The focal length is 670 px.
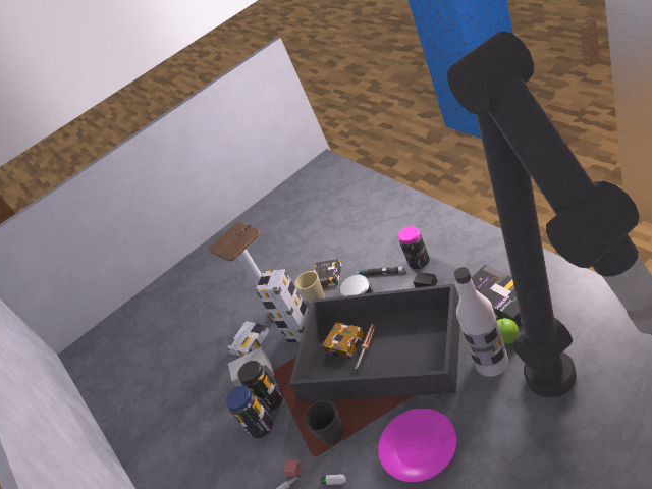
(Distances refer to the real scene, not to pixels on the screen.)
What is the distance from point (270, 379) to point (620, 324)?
2.646 ft

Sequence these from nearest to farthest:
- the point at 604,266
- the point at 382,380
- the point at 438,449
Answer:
the point at 604,266 < the point at 438,449 < the point at 382,380

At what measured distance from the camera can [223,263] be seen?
2123 mm

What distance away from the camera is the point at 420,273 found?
1.733 meters

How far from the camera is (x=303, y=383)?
1.548 meters

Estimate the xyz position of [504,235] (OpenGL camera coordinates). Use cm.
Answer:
(30.1, 1.5, -110.9)

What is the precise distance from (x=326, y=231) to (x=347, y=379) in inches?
25.37

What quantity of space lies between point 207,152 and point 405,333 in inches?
36.01

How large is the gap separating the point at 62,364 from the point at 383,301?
103.5 centimetres

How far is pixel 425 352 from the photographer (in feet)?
5.153

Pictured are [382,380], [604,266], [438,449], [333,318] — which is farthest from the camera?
[333,318]

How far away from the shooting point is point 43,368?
1.722 m

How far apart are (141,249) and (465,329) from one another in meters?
1.159

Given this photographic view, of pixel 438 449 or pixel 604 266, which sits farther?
pixel 438 449

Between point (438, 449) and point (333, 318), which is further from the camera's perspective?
point (333, 318)

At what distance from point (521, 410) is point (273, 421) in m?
0.583

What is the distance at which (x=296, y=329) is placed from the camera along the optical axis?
5.628ft

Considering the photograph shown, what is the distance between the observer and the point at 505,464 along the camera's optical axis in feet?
4.284

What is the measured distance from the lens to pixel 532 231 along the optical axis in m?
1.082

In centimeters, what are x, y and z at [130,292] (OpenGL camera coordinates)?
(-62.3, -15.5, -216.1)

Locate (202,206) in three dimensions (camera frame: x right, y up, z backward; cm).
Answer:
(-40.3, 12.5, -219.2)

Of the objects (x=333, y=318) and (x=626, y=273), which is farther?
(x=333, y=318)

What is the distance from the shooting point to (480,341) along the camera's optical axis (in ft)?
4.537
